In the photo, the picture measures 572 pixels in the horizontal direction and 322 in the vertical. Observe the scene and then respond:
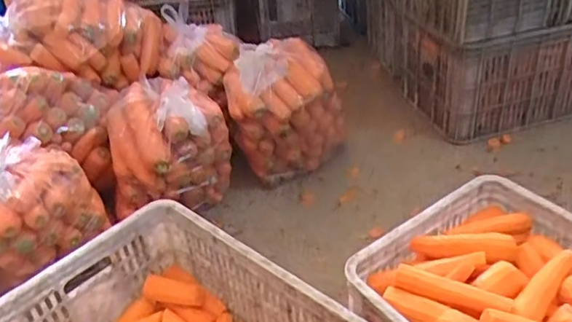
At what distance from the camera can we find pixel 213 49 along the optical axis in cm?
160.7

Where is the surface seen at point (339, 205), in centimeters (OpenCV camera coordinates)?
(12.7, 10.4, 137.8)

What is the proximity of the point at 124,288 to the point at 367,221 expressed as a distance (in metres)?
0.58

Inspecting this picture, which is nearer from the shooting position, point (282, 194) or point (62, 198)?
point (62, 198)

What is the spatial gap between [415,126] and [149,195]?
92.0cm

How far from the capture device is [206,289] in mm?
1038

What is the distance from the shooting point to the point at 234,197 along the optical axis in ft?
4.84

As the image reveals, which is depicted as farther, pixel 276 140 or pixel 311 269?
pixel 276 140

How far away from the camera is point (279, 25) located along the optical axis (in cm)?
232.9

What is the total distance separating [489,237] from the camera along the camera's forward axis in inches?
34.39

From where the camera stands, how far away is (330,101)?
1.46 m

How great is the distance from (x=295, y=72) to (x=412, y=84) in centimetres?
59.3

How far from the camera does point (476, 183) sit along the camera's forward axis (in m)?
0.95

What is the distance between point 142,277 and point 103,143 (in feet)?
1.40

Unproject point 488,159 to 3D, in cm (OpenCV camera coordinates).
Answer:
(55.0, -0.5, 157.8)

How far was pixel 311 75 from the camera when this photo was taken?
144.0cm

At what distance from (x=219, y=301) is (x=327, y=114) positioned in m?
0.61

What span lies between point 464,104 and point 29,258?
1.14 meters

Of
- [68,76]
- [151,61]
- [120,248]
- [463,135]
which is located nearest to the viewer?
[120,248]

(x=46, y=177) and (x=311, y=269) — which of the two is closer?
(x=46, y=177)

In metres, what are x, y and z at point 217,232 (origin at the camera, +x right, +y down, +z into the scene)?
(-0.111, 0.115, 0.941)

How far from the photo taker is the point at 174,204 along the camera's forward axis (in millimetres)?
1006

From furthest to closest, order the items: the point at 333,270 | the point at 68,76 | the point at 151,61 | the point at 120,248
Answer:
the point at 151,61 > the point at 68,76 > the point at 333,270 > the point at 120,248
